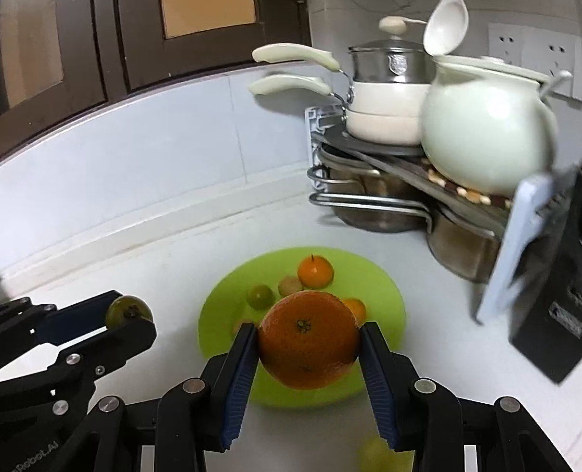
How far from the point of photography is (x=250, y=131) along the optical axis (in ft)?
1.64

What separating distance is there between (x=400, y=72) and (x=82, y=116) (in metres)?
0.53

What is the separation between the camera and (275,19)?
463 mm

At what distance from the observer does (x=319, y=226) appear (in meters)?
0.48

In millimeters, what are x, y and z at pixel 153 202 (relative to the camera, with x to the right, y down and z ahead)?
(-247, -62, 491)

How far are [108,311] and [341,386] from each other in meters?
0.19

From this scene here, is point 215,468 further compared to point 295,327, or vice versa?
point 215,468

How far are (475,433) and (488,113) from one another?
0.24 m

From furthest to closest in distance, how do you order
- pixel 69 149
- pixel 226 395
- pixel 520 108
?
pixel 69 149 → pixel 520 108 → pixel 226 395

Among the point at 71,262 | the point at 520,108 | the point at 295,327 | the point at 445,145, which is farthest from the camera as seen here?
the point at 71,262

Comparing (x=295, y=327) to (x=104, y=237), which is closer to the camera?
(x=295, y=327)

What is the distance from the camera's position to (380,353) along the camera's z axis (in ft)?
0.30

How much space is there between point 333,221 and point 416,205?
150 millimetres

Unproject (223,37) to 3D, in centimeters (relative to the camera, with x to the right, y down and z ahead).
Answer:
(-13.0, -36.9, 45.2)

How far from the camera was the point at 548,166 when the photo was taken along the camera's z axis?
7.47 inches

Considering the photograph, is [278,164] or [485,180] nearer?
[485,180]

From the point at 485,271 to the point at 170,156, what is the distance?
505 mm

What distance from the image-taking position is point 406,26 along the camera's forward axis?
32.1 cm

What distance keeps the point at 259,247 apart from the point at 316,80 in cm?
27.1

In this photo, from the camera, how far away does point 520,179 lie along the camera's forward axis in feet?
0.67

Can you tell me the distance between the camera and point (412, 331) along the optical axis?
0.930 feet

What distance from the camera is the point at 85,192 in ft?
1.41

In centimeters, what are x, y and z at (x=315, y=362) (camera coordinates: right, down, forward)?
(0.8, 4.6, 10.0)
